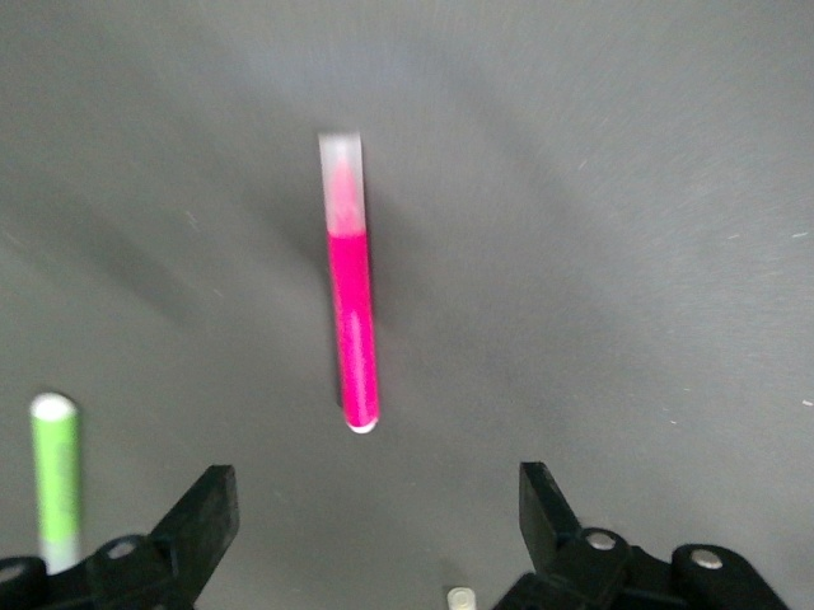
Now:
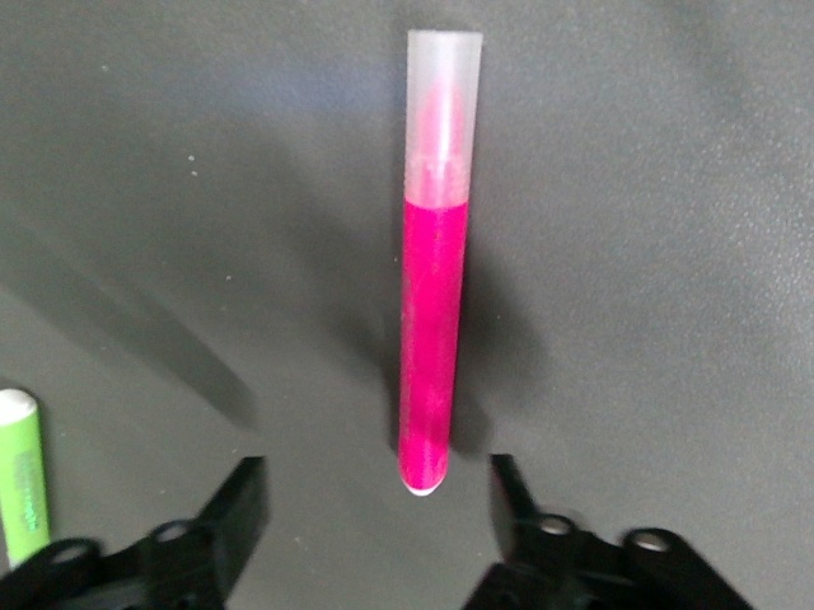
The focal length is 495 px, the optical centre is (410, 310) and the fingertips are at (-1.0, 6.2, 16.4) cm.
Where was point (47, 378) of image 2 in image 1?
[82, 382]
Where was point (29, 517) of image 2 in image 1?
[65, 497]
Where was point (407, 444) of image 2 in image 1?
[347, 393]
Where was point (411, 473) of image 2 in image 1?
[351, 414]
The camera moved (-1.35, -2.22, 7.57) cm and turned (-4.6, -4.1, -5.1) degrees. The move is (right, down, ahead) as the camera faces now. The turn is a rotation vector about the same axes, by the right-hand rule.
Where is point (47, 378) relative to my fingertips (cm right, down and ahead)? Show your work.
Match in image 1: (82, 382)
Lens distortion: small
Corrected for the turn = (82, 382) rotated by (4.6, 4.1, 5.1) degrees = (129, 313)
Shift in x = 129 - 47 = 82 px
Pixels from centre = 129 - 410 = -281 px
Depth = (focal length * move right - pixels from centre * move ahead) / shift = (495 * (-1.35) - (-281) * 7.57) / 82 = (-668.25 - (-2127.17)) / 82 = 1458.92 / 82 = 17.8 cm
Right of the camera ~ -13.2 cm
Down from the camera ~ 2.5 cm
From the fingertips = (right, down, depth) - fingertips = (-13.2, 2.5, 17.8) - (-1.0, 6.2, 16.4) = (-12.2, -3.7, 1.4) cm
Would the fingertips close on that exact spot? no
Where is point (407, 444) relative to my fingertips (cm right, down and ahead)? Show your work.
Match in image 1: (347, 393)
Lens distortion: small
Corrected for the turn = (347, 393) rotated by (4.6, 4.1, 5.1) degrees = (378, 348)
Shift in y = 348 - 444 = -96 px
Pixels from centre = 348 - 310 = 38 px
Depth = (focal length * move down - pixels from centre * move ahead) / shift = (495 * (-2.22) - 38 * 7.57) / (-96) = (-1098.9 - 287.66) / (-96) = -1386.56 / (-96) = 14.4 cm
Right of the camera = (x - centre x) * depth / focal length = (407 - 410) * 14.4 / 495 = -0.1 cm
Down from the camera = (y - centre y) * depth / focal length = (444 - 310) * 14.4 / 495 = 3.9 cm
From the fingertips = (right, down, depth) - fingertips = (-0.1, 3.9, 14.4) - (-1.0, 6.2, 16.4) = (0.9, -2.3, -2.0) cm
Would the fingertips close on that exact spot? no
